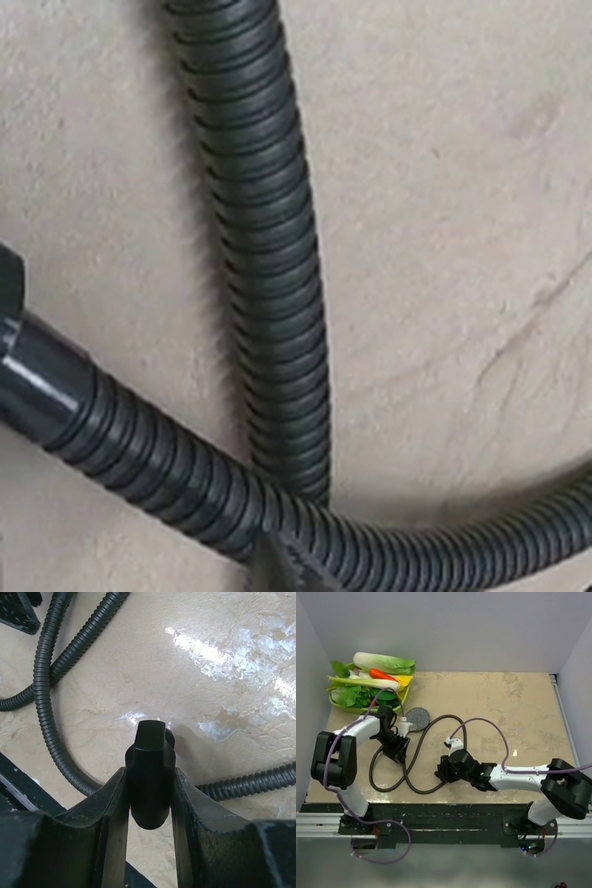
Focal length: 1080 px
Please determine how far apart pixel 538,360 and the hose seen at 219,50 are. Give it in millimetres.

109 mm

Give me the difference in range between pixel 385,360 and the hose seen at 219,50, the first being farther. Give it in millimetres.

61 mm

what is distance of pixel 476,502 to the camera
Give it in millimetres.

232 mm

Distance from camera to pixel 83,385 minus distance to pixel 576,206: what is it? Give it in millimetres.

-53 mm

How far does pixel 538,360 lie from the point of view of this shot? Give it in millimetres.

215 mm

